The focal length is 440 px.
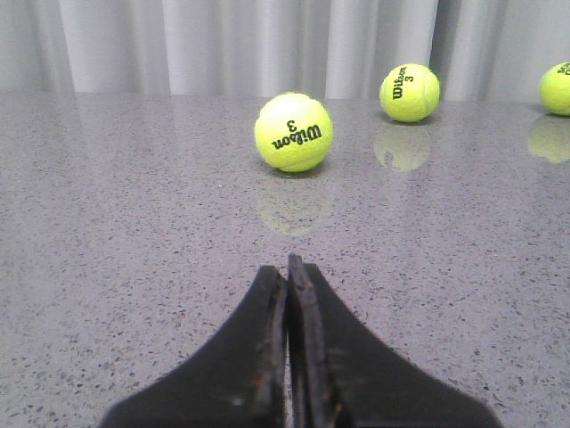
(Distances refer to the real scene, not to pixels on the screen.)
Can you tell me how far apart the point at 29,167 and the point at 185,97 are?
0.29 m

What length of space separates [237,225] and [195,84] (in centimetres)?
39.8

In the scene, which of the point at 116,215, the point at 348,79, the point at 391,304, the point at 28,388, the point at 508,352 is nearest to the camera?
the point at 28,388

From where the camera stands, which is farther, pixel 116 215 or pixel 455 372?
pixel 116 215

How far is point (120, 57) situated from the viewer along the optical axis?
0.64 m

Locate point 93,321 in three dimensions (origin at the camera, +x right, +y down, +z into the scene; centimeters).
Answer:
(-9.2, 6.0, 21.3)

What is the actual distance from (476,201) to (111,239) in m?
0.26

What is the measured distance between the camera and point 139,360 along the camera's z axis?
0.19 meters

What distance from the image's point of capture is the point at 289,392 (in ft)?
0.55

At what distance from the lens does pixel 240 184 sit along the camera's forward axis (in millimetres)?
359

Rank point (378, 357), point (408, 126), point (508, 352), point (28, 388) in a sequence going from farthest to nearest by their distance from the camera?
1. point (408, 126)
2. point (508, 352)
3. point (28, 388)
4. point (378, 357)

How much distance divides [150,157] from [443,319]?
29.7cm

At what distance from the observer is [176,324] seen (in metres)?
0.21

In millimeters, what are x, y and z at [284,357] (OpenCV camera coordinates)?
(0, 35, 97)

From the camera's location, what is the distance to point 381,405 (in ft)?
0.17

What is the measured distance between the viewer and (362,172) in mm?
385

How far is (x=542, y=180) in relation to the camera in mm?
372

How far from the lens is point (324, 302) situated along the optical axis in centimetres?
8.9

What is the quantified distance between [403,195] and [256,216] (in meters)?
0.12

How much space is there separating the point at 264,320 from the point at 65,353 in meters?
0.15

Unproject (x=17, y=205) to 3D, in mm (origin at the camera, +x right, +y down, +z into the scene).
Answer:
(-194, 7, 321)

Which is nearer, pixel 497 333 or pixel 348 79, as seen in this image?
pixel 497 333

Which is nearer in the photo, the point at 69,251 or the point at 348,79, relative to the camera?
the point at 69,251
